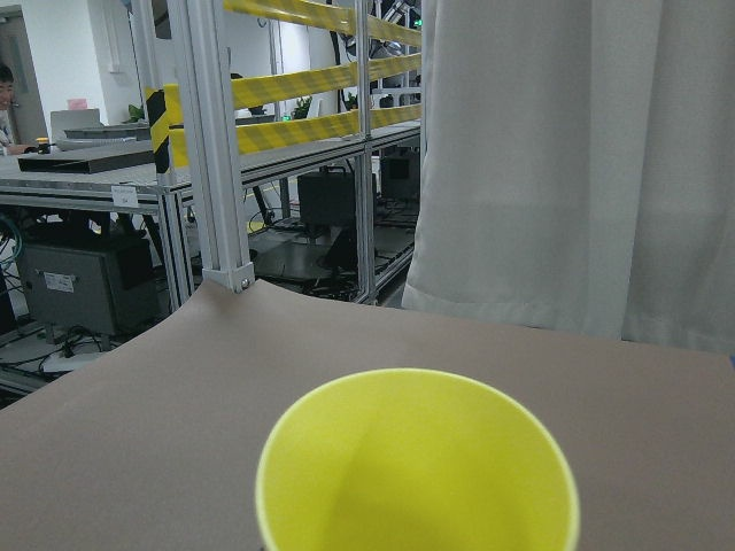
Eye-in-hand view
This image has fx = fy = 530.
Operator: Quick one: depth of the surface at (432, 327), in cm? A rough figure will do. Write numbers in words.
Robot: Forty-one centimetres
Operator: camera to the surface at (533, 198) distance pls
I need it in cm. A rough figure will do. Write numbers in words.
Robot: Ninety-four centimetres
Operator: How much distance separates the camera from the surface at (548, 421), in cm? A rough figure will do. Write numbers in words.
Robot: Thirty centimetres
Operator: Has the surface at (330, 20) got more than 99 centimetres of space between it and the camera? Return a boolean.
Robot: True
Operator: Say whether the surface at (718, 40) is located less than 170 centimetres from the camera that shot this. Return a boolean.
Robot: True
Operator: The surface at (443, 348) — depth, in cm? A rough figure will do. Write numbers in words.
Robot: Thirty-eight centimetres
